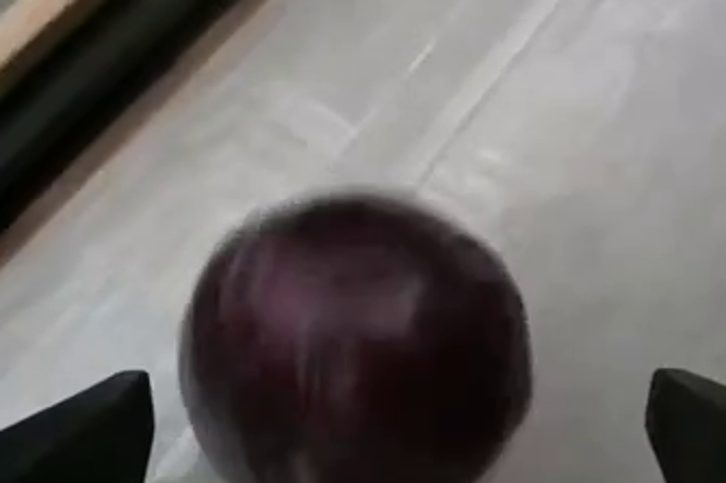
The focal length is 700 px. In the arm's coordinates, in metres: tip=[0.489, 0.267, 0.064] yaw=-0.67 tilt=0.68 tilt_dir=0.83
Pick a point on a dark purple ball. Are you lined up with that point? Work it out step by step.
Dark purple ball: pixel (356, 360)
Where the gripper would land, going straight down: (395, 413)
Error right in the image ≈ -0.007 m
Error up in the image ≈ 0.009 m
Image right, in the arm's axes = (cos(yaw), sin(yaw)) = (cos(-0.67), sin(-0.67)) = (0.784, -0.621)
Image up, in the arm's axes = (-sin(yaw), cos(yaw)) = (0.621, 0.784)
Move = error right × image right + error up × image up = -0.007 × (0.784, -0.621) + 0.009 × (0.621, 0.784) = (0.000, 0.011) m
Goal = tip + move = (0.489, 0.267) + (0.000, 0.011) = (0.489, 0.278) m
Distance to move = √(0.000² + 0.011²) = 0.011 m
Lined up (within 0.02 m)? 0.011 < 0.02, so yes
